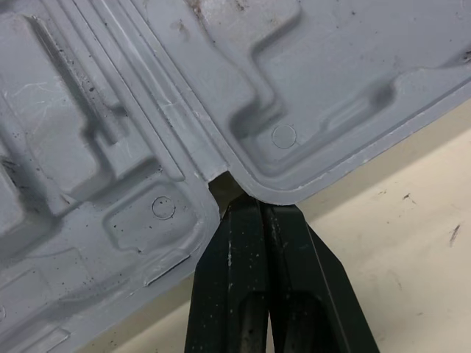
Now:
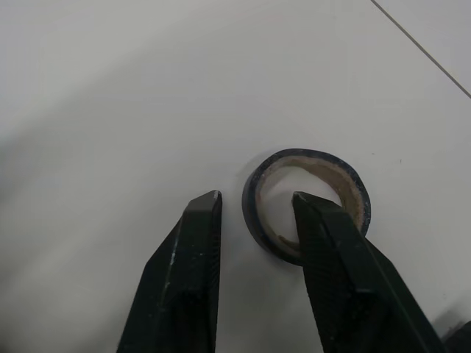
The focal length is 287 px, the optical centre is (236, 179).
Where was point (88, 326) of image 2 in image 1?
out of view
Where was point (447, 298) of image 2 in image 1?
out of view
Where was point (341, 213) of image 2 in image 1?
on the gripper
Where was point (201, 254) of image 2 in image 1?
on the gripper
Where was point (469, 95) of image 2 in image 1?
out of view
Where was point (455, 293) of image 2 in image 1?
out of view
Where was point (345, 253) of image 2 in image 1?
on the gripper
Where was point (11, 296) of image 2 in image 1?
out of view
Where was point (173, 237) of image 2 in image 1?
on the gripper
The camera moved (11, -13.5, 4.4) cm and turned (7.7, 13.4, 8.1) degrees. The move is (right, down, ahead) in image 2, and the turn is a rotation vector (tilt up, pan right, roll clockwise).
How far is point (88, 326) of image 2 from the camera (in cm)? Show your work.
In image 1: out of view, so can't triangulate
Depth by eye: about 8.8 cm
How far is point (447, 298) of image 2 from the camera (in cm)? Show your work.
In image 1: out of view, so can't triangulate
Depth by eye: about 10.7 cm
